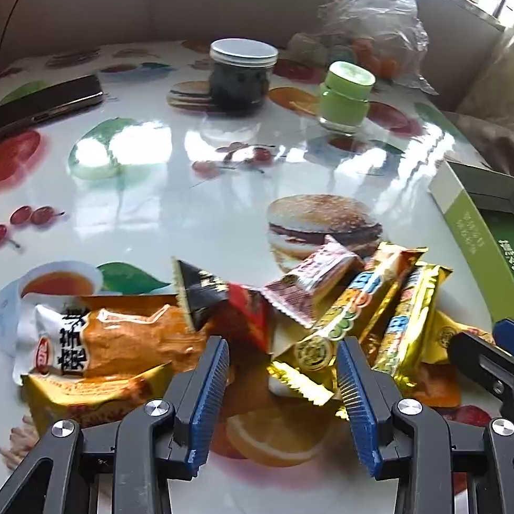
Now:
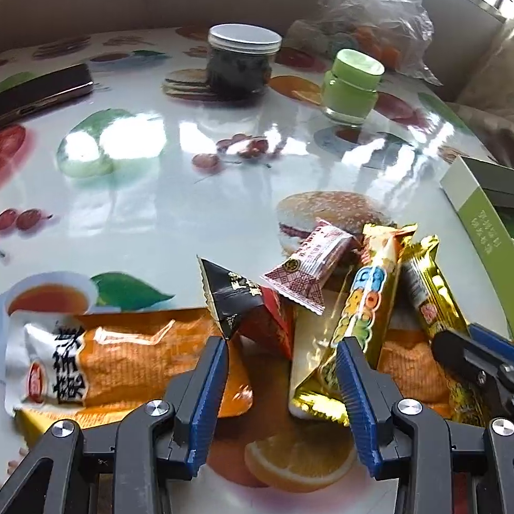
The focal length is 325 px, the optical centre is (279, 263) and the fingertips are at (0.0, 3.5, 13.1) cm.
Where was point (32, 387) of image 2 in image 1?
[39, 359]
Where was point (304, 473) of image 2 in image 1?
[282, 448]
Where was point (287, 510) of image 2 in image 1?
[263, 483]
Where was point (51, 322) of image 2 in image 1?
[60, 303]
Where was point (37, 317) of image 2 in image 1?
[47, 299]
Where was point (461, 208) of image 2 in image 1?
[447, 211]
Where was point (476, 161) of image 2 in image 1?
[464, 166]
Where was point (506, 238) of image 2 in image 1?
[489, 239]
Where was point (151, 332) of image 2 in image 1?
[148, 313]
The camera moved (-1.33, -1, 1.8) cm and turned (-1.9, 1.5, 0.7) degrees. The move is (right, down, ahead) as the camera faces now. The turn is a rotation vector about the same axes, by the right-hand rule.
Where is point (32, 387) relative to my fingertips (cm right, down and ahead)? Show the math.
Match in image 1: (39, 359)
Lens distortion: too large to triangulate
Depth by eye ≈ 11.1 cm
Right of the camera ≈ -11.5 cm
Down from the camera ≈ 5.8 cm
From the fingertips = (right, down, depth) − fingertips = (-11.5, 5.8, 11.1) − (0.0, 3.5, 13.1) = (-11.5, 2.3, -2.0) cm
Would closing now pinch that exact spot? no
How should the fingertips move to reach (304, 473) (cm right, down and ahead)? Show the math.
Match in image 1: (282, 448)
Lens distortion: too large to triangulate
Depth by eye ≈ 12.7 cm
Right of the camera ≈ 1.2 cm
Down from the camera ≈ 9.7 cm
From the fingertips = (right, down, depth) − fingertips = (1.2, 9.7, 12.7) − (0.0, 3.5, 13.1) = (1.2, 6.2, -0.4) cm
Would closing now pinch that exact spot? no
